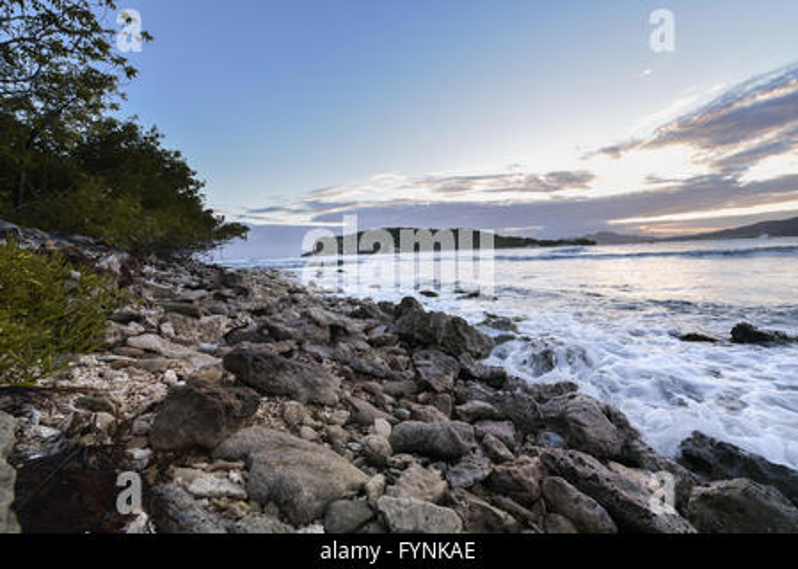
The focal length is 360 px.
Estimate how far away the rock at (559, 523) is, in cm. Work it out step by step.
Edge pixels: (545, 527), (576, 528)
Physical size ≈ 24.1 cm
Size in the image = √((576 − 545)² + (528 − 527)²) = 31 px
Depth = focal length × physical size / size in the image = 360 × 24.1 / 31 = 279.9 cm
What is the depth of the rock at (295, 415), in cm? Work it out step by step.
Edge pixels: (282, 414), (307, 414)
Physical size ≈ 23.8 cm
Size in the image = 307 − 282 = 25 px
Depth = focal length × physical size / size in the image = 360 × 23.8 / 25 = 342.7 cm
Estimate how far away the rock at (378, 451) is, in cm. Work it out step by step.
Edge pixels: (377, 434), (377, 466)
Physical size ≈ 26.5 cm
Size in the image = 466 − 434 = 32 px
Depth = focal length × physical size / size in the image = 360 × 26.5 / 32 = 298.1 cm
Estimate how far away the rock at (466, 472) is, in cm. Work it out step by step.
Edge pixels: (448, 483), (490, 460)
Physical size ≈ 39.9 cm
Size in the image = √((490 − 448)² + (483 − 460)²) = 48 px
Depth = focal length × physical size / size in the image = 360 × 39.9 / 48 = 299.2 cm
